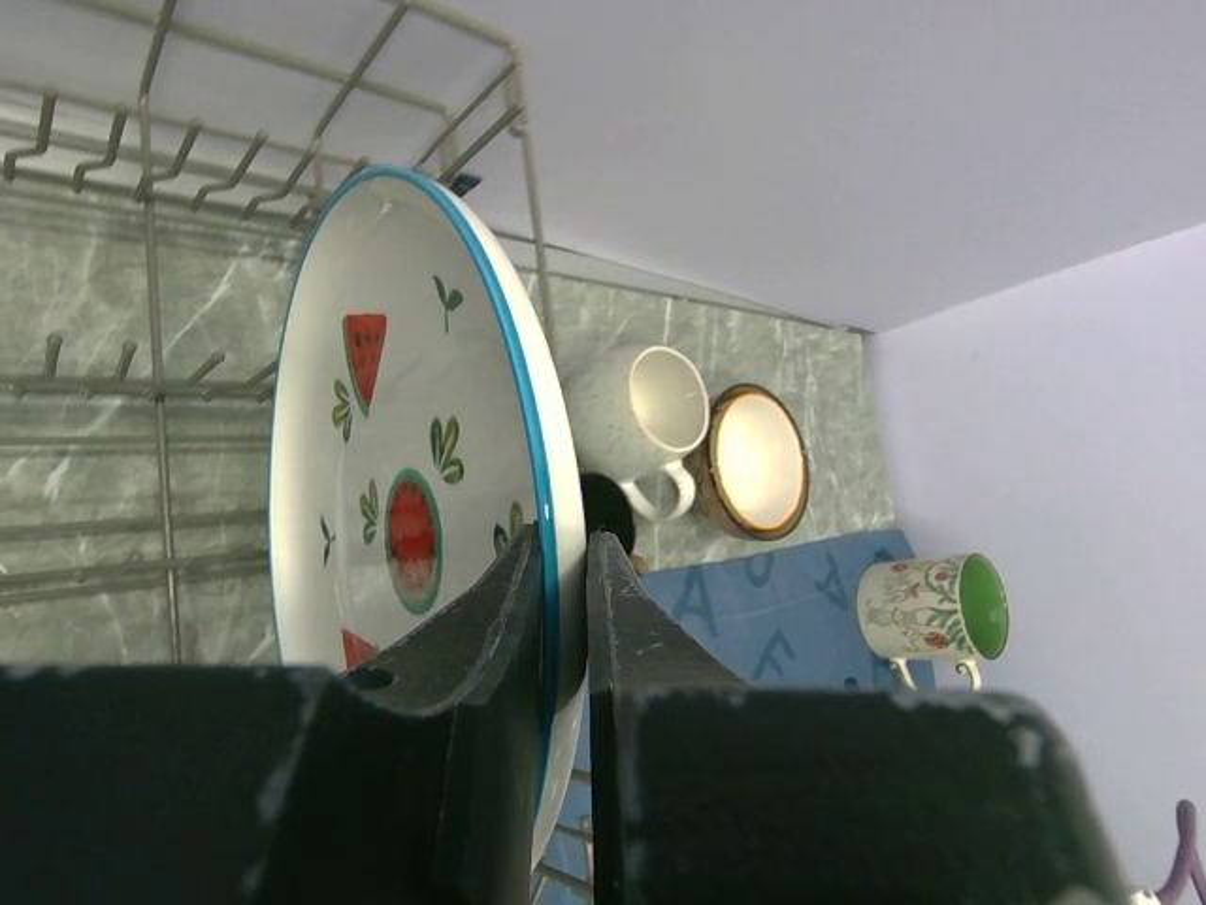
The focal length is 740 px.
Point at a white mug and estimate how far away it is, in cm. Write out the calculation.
Location: (664, 387)
Edge pixels: (626, 348), (661, 522)
Apparent size = sqrt((661 - 626)**2 + (522 - 348)**2) = 177 px
Physical size ~ 13.1 cm
Depth = focal length * physical size / apparent size = 740 * 13.1 / 177 = 54.8 cm
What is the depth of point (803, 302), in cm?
78.7
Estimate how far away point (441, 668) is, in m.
0.079
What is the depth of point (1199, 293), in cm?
66.7
